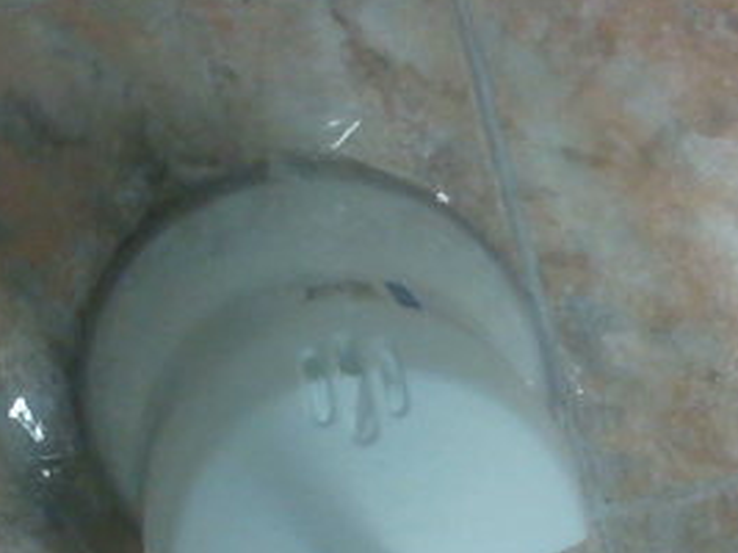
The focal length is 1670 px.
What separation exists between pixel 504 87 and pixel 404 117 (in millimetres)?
29

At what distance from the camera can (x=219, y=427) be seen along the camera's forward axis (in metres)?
0.345

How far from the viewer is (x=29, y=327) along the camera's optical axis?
486 mm

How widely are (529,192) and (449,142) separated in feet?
0.090

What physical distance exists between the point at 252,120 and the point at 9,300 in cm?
8.8

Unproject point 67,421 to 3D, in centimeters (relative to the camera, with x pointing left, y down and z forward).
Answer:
(8.9, 4.3, 49.2)

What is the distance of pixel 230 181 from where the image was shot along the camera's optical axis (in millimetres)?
484

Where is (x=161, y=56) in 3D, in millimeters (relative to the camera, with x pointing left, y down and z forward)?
(59, -63, 477)

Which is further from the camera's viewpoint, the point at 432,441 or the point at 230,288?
the point at 230,288

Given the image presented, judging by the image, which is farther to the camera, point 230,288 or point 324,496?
point 230,288

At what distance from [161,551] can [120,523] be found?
0.155 meters

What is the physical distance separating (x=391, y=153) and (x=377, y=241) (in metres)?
0.056

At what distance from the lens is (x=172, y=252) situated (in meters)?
0.463

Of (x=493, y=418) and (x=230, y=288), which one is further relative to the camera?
(x=230, y=288)

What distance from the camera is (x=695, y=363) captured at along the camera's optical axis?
19.91 inches

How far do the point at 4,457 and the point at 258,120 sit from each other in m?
0.126

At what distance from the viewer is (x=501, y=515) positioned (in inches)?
13.01

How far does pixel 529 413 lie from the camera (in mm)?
349

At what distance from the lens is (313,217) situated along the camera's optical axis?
45.0cm

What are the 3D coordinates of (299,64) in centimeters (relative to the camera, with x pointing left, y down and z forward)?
(2.0, -6.0, 48.1)

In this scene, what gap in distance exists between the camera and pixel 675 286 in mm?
501

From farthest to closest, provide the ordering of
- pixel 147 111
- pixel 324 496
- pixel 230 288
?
pixel 147 111
pixel 230 288
pixel 324 496

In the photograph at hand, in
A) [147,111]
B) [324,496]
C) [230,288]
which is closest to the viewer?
[324,496]
